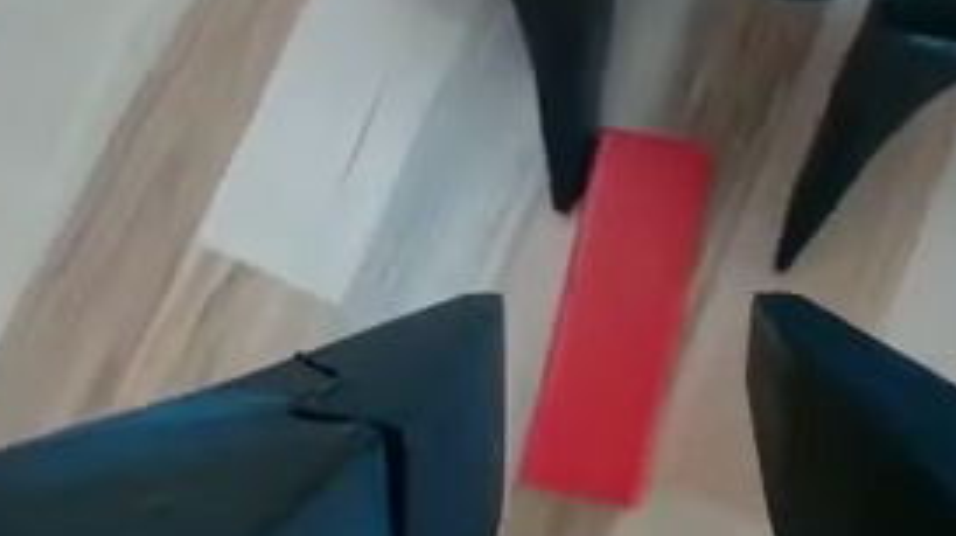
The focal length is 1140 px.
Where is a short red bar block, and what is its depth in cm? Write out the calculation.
Pixel: (639, 239)
Edge pixels: (580, 494), (662, 139)
Size in the image = √((662 − 580)² + (494 − 139)²) = 364 px
True size ≈ 9.3 cm
Depth = focal length × true size / size in the image = 1140 × 9.3 / 364 = 29.1 cm
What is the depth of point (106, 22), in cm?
31.9
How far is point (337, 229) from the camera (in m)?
0.305
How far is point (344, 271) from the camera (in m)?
0.302
